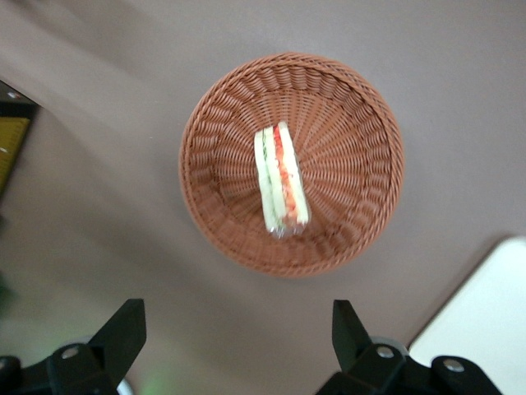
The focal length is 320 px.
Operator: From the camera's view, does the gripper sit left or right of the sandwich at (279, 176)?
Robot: left
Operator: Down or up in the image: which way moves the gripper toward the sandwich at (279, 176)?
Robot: up
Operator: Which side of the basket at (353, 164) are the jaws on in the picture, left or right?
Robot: left
